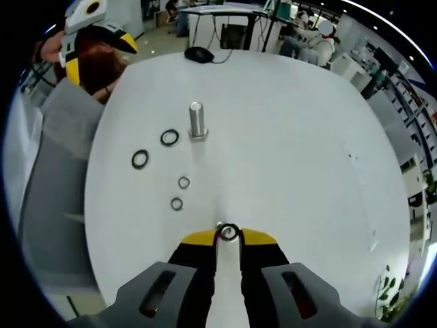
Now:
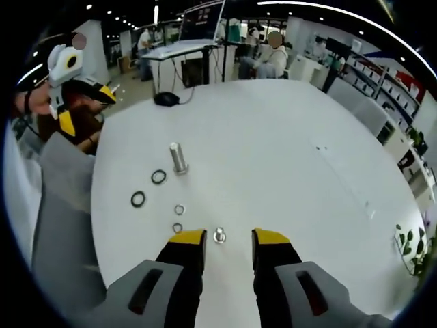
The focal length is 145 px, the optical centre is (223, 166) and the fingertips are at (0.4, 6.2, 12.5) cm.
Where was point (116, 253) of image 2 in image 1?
[105, 216]
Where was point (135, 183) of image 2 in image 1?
[142, 140]
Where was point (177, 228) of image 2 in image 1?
[176, 205]
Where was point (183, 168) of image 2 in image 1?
[200, 133]
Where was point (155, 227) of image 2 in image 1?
[152, 195]
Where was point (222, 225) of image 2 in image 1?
[230, 212]
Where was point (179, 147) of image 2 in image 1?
[202, 109]
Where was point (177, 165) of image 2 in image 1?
[194, 128]
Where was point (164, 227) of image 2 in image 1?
[162, 198]
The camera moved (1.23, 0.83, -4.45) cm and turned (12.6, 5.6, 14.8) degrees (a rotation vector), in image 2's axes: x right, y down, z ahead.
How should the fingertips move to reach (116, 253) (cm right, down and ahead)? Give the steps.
Match in image 1: (105, 216)
Lens distortion: too large to triangulate
Depth ≈ 16.9 cm
Right of the camera ≈ -19.2 cm
Down from the camera ≈ 15.6 cm
From the fingertips = (right, down, depth) − fingertips = (-19.2, 15.6, 16.9) − (0.4, 6.2, 12.5) = (-19.6, 9.4, 4.4) cm
Would closing now pinch that exact spot? no
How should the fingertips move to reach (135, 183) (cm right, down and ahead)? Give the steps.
Match in image 1: (142, 140)
Lens distortion: too large to triangulate
Depth ≈ 26.0 cm
Right of the camera ≈ -18.3 cm
Down from the camera ≈ 3.5 cm
From the fingertips = (right, down, depth) − fingertips = (-18.3, 3.5, 26.0) − (0.4, 6.2, 12.5) = (-18.7, -2.7, 13.5) cm
Would closing now pinch that exact spot? no
